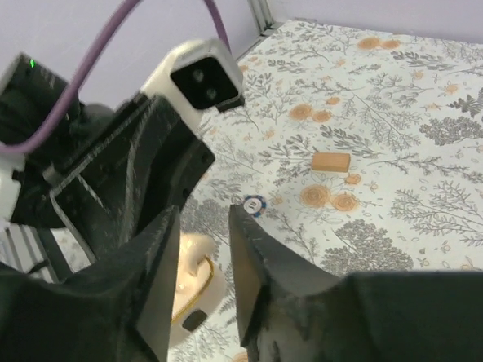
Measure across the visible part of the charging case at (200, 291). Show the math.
Real size ≈ 4.8 cm
Opposite edges: (196, 329), (206, 236)
Size in the image = sqrt((206 - 196)^2 + (329 - 236)^2) = 94 px
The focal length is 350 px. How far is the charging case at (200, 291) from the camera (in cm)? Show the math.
Depth = focal length * real size / size in the image = 350 * 4.8 / 94 = 17.9 cm
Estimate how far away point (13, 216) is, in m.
0.32
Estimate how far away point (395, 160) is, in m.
0.47
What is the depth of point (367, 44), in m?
0.66
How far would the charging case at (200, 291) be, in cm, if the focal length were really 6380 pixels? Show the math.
Depth = focal length * real size / size in the image = 6380 * 4.8 / 94 = 325.8 cm
